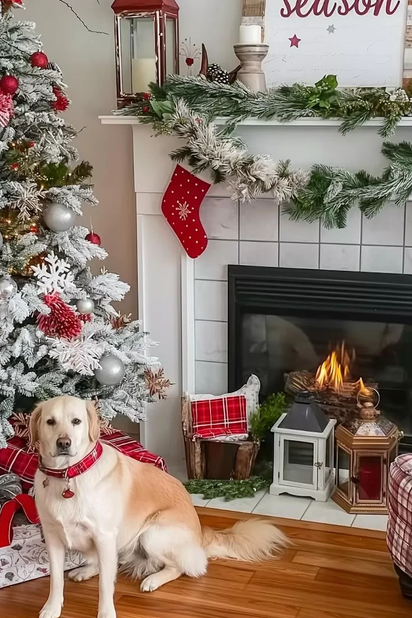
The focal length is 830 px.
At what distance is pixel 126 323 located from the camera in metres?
3.24

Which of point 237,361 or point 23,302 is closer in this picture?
point 23,302

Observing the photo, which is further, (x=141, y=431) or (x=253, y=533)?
(x=141, y=431)

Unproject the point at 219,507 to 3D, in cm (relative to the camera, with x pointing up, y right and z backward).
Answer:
(-73, 5, -311)

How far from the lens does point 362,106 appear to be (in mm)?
2802

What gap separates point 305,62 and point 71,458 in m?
1.74

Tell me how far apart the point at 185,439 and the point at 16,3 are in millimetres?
1726

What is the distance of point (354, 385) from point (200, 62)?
142 centimetres

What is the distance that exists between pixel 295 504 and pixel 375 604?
0.71 m

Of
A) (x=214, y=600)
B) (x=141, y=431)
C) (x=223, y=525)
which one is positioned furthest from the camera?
(x=141, y=431)

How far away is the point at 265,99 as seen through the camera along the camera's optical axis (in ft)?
9.58

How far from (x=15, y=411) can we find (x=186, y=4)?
67.6 inches

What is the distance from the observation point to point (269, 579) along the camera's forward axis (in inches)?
103

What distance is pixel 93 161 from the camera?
3540mm

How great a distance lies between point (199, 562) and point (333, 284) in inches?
46.7

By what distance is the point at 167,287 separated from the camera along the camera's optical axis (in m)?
3.37

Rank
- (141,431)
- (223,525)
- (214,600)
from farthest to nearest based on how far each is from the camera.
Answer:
(141,431)
(223,525)
(214,600)

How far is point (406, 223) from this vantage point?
10.0ft

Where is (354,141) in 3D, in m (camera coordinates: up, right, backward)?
(0.60, 0.53, -2.97)

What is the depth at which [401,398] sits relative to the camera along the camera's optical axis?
130 inches

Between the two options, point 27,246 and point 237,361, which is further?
point 237,361

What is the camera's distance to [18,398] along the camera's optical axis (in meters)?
3.03

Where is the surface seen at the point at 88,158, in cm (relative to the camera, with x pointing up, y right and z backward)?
(65, -51, -354)
